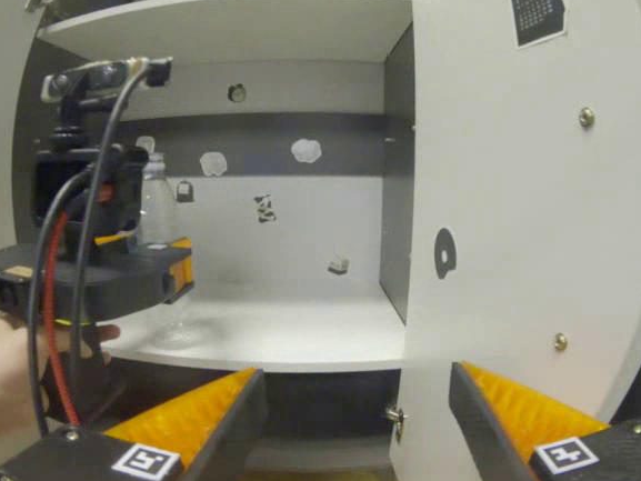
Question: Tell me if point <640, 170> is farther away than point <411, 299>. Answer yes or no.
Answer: No.

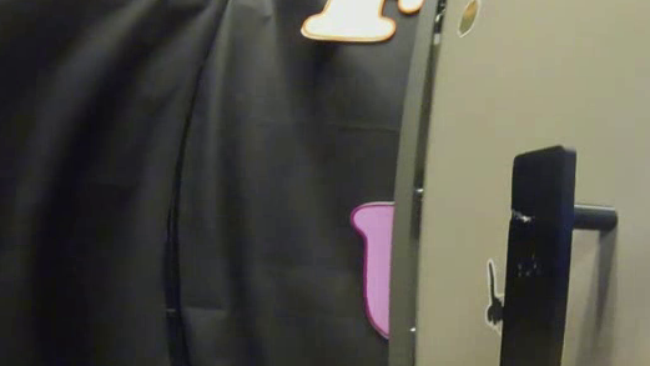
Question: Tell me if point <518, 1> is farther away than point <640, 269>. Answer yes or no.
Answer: Yes.

